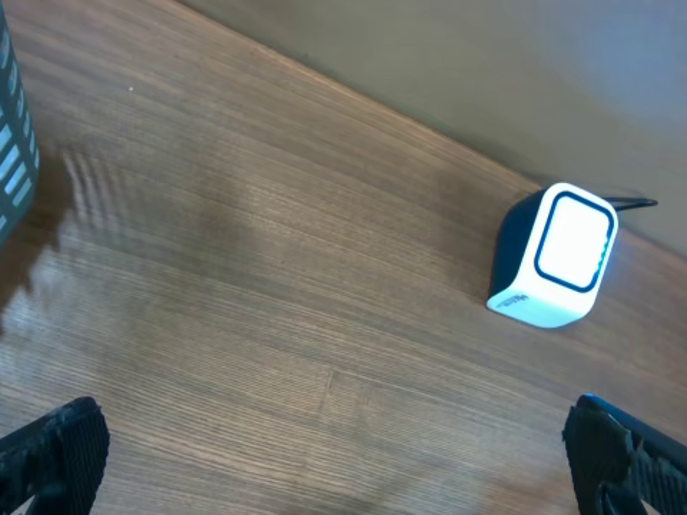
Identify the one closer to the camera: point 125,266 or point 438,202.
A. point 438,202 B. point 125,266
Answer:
B.
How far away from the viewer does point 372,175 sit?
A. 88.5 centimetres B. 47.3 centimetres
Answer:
B.
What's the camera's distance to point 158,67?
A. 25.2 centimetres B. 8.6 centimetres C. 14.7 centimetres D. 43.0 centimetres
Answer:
D.
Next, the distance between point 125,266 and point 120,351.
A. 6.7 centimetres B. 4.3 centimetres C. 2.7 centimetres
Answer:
A.
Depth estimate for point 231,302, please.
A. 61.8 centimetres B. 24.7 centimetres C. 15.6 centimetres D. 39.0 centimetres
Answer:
D.
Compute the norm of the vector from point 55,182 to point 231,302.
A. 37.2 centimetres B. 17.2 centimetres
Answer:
B.
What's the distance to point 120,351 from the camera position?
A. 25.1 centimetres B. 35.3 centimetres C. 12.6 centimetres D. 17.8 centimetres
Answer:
B.
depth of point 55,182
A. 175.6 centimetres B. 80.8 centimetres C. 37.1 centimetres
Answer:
C.
